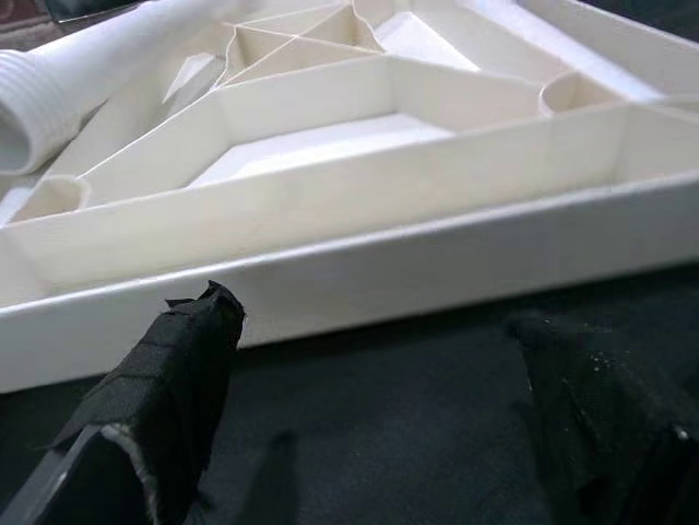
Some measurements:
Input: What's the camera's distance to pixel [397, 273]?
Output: Approximately 0.113 m
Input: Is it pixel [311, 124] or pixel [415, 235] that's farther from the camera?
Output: Pixel [311, 124]
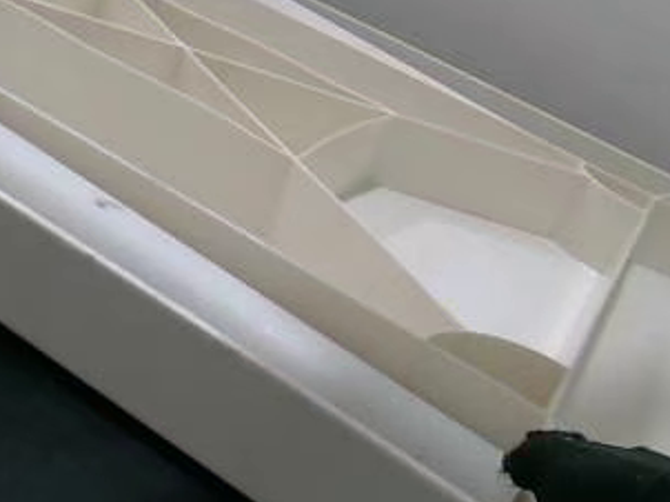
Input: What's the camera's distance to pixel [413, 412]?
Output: Approximately 0.192 m
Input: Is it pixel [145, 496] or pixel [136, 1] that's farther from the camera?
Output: Pixel [136, 1]
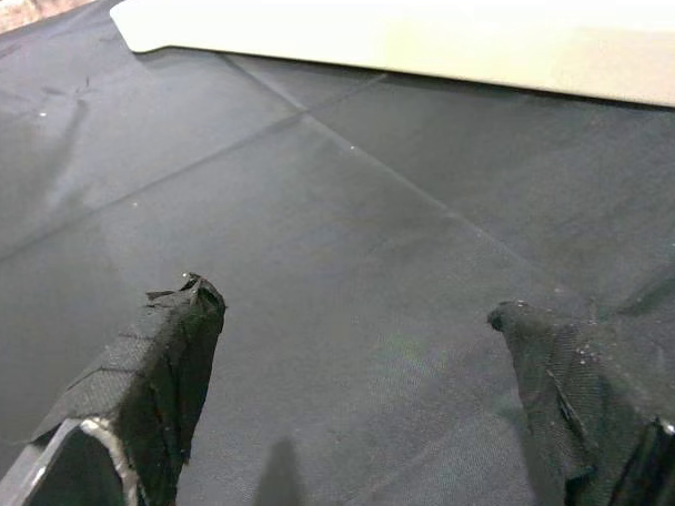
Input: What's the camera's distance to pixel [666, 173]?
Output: Approximately 0.190 m
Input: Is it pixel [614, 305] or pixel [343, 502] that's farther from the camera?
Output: Pixel [614, 305]
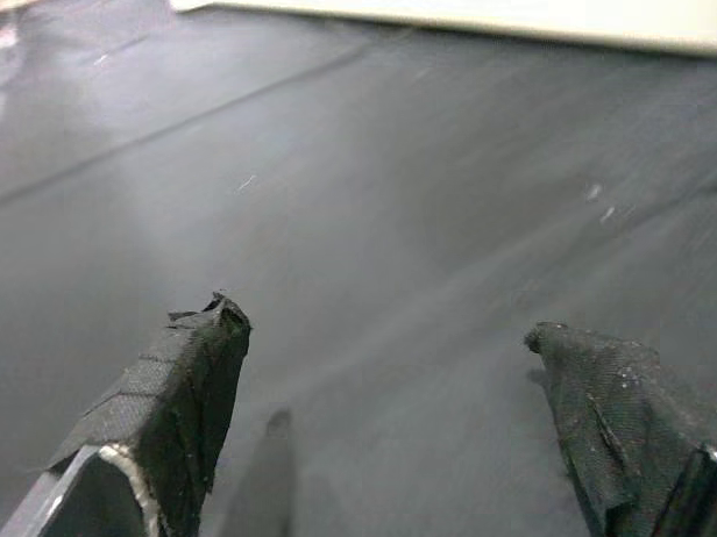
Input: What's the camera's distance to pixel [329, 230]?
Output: Approximately 0.181 m
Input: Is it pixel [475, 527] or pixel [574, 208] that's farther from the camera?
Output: Pixel [574, 208]
